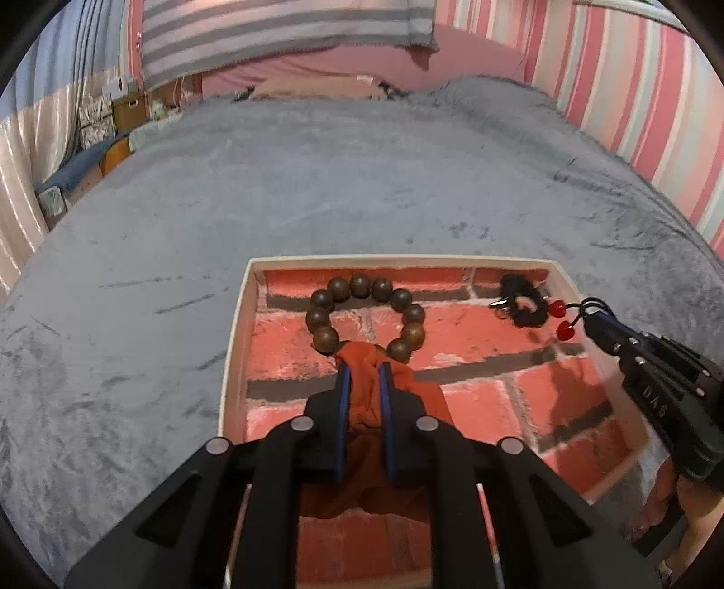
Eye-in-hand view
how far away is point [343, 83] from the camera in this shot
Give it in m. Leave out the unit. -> 1.131
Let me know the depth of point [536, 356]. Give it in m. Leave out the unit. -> 0.221
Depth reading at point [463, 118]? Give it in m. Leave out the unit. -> 0.942
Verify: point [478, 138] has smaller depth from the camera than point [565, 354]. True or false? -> False
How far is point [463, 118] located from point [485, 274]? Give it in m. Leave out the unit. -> 1.026
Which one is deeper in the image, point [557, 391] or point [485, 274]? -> point [485, 274]
